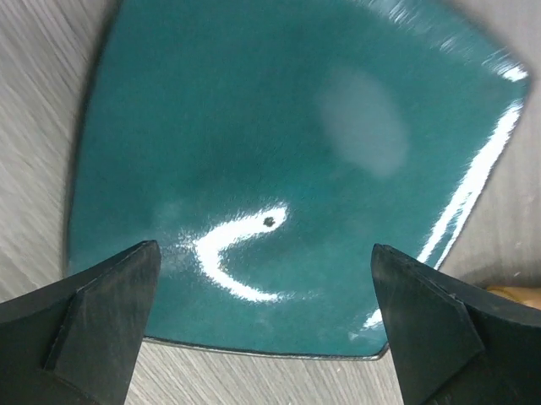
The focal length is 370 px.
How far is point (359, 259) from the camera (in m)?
0.204
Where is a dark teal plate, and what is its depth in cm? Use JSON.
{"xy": [292, 152], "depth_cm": 16.8}
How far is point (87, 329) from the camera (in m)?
0.090
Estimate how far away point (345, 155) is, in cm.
17.5
